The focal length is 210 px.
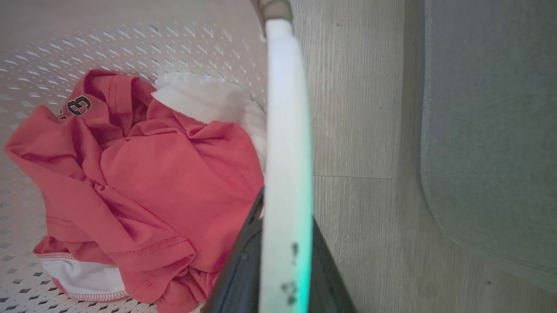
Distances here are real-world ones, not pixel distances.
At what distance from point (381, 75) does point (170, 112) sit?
0.352 meters

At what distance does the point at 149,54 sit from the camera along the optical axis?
169mm

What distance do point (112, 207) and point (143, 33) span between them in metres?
0.132

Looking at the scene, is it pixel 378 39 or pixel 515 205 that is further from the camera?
pixel 378 39

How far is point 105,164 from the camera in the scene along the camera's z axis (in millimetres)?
167

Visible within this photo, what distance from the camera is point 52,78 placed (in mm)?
181

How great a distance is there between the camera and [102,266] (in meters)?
0.174

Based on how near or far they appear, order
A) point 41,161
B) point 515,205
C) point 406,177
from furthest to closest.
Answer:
point 406,177 → point 41,161 → point 515,205

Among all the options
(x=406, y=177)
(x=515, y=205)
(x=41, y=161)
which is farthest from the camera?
(x=406, y=177)

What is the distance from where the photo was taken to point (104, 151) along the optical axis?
0.171m

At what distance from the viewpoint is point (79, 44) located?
0.160 meters

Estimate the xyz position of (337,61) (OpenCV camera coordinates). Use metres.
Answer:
(0.108, -0.171, 0.394)

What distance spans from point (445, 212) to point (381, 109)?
0.725 feet

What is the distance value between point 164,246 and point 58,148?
0.371 ft

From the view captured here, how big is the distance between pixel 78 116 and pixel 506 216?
1.108ft

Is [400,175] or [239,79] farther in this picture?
[400,175]

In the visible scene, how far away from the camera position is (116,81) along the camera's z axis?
0.183 metres

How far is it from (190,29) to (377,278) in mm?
413

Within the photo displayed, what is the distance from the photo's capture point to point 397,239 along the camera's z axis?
0.348m

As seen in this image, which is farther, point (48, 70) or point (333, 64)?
point (333, 64)

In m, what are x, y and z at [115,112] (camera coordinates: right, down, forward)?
(-0.144, -0.037, 0.189)

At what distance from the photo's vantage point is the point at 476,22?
155mm

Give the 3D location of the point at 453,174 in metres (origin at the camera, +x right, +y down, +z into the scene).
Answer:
(0.148, 0.017, 0.178)
